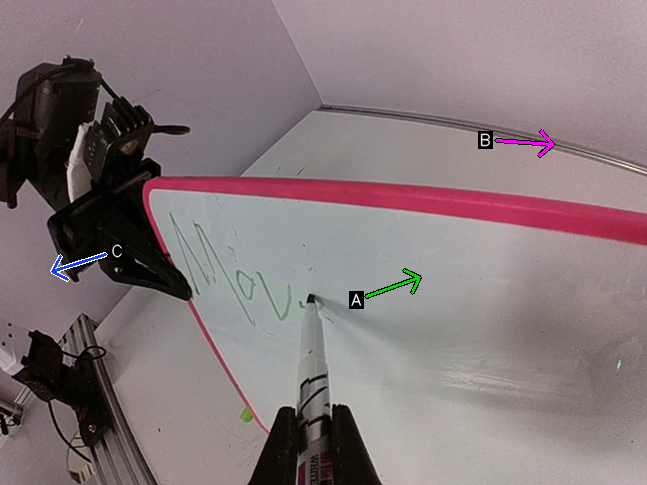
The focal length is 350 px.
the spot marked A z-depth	0.10 metres
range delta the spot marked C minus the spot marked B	0.11 metres
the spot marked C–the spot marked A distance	0.70 metres
